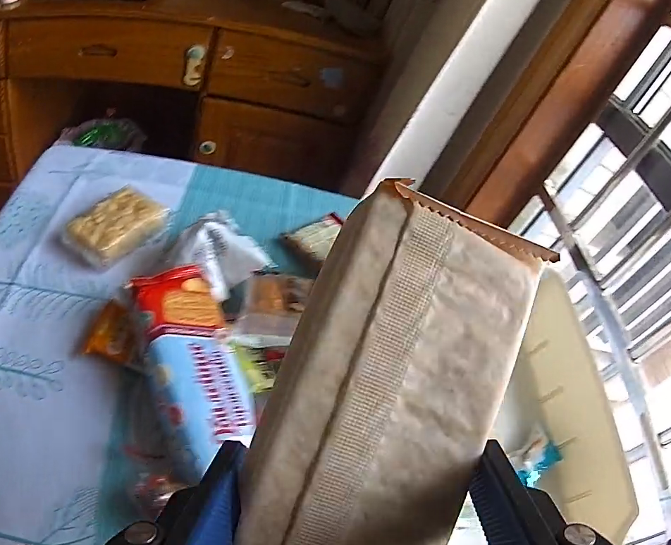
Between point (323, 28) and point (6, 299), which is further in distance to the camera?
point (323, 28)

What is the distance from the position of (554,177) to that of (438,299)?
2.259 ft

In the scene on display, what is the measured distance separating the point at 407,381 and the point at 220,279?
10.97 inches

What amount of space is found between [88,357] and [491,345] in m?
0.323

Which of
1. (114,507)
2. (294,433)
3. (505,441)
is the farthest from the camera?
(505,441)

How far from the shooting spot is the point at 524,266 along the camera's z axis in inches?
4.49

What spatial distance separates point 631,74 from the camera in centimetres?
51.2

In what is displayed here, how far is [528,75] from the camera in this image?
0.605m

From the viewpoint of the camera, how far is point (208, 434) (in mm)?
256

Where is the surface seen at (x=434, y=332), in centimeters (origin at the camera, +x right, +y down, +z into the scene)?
(2.5, 1.5, 10.5)

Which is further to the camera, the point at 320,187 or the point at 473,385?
the point at 320,187

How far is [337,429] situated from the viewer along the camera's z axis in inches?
3.85

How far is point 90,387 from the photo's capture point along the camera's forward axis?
29.7cm

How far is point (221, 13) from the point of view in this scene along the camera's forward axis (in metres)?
0.760

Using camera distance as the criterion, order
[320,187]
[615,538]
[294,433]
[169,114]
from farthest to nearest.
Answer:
[169,114], [320,187], [615,538], [294,433]

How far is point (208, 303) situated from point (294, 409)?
22.6 centimetres

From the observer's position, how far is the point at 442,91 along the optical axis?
63.2cm

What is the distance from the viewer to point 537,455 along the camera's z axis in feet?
1.182

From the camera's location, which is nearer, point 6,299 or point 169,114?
point 6,299

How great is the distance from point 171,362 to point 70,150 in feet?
1.209

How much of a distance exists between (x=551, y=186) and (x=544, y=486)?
20.22 inches

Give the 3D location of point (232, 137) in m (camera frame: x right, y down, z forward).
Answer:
(-0.232, -0.311, 0.936)

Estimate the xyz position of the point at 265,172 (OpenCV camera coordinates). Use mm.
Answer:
(-166, -241, 1014)
